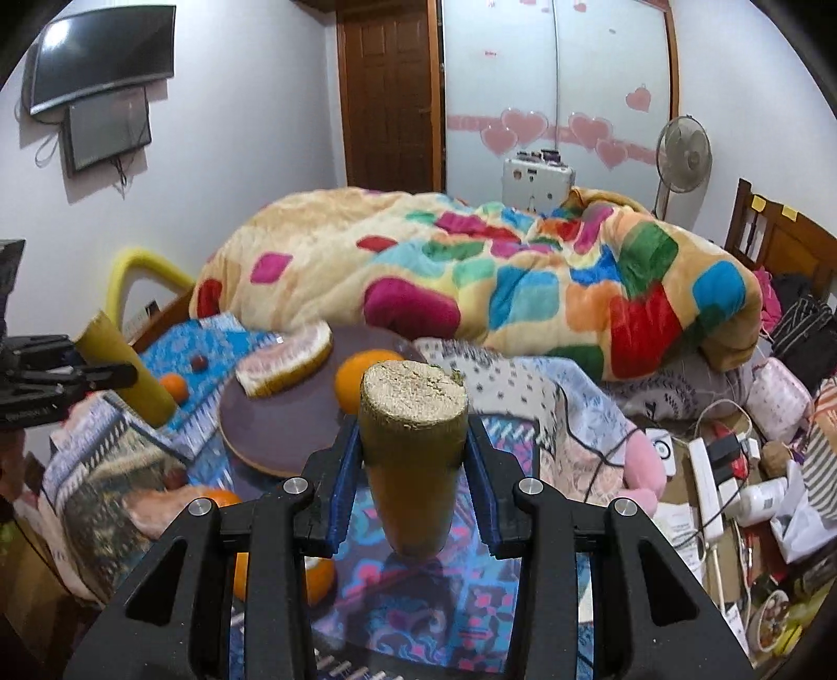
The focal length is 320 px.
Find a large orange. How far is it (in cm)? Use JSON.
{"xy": [350, 374], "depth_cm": 24.3}
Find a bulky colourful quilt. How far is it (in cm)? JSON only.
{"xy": [600, 284], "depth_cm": 49.2}
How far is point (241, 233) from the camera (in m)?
0.73
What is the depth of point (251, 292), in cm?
60.9
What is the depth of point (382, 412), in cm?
8.9
